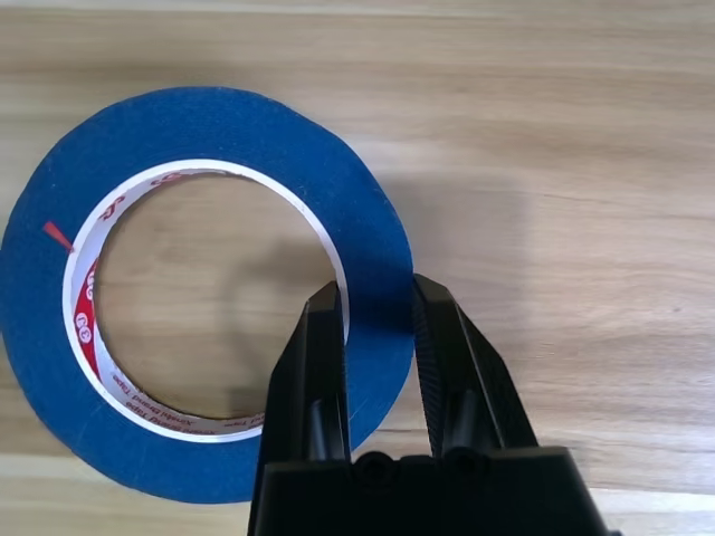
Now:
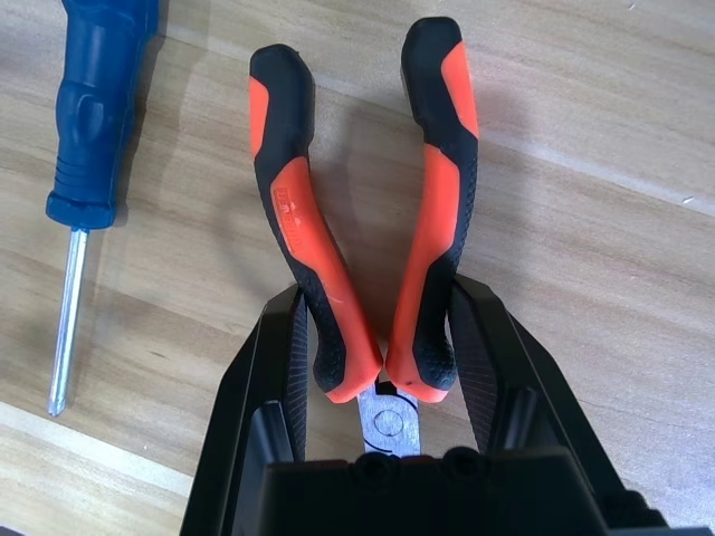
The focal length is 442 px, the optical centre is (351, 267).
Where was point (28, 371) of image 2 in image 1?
out of view
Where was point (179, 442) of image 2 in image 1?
out of view
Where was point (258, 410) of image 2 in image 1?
on the gripper
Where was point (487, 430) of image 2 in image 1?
on the gripper
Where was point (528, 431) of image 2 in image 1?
on the gripper
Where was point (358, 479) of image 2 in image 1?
on the gripper
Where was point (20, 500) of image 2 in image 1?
out of view
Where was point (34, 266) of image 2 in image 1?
out of view
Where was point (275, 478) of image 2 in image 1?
on the gripper
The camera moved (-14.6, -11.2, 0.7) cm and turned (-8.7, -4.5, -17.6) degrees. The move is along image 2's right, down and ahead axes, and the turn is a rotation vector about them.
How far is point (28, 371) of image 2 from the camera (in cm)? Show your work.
Match in image 1: out of view, so can't triangulate
Depth by eye ≈ 15.9 cm
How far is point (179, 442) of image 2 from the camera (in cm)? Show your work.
Match in image 1: out of view, so can't triangulate
Depth by eye ≈ 15.6 cm
